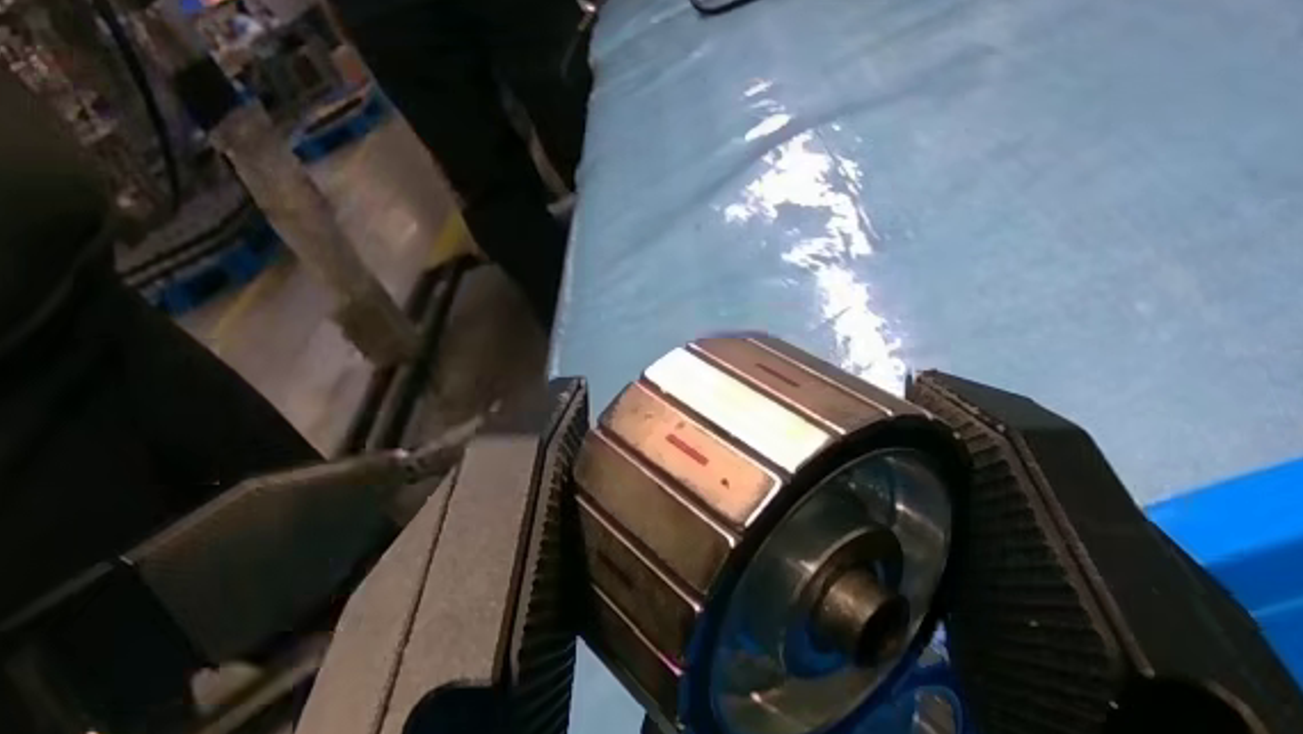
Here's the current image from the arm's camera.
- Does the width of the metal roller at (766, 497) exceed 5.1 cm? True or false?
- false
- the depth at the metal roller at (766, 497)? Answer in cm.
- 7.1 cm
